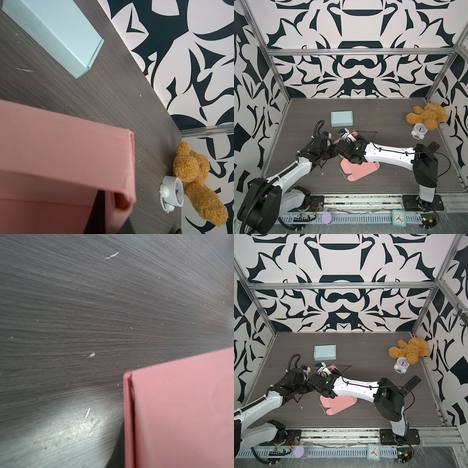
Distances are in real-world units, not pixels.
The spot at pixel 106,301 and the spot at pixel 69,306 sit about 42 mm from each other.
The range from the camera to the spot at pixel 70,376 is 140 mm.
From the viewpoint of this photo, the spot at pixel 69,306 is 139 mm away.
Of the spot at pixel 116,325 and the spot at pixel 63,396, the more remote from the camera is the spot at pixel 116,325.
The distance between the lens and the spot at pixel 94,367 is 151 mm.
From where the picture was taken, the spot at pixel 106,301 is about 157 mm away.
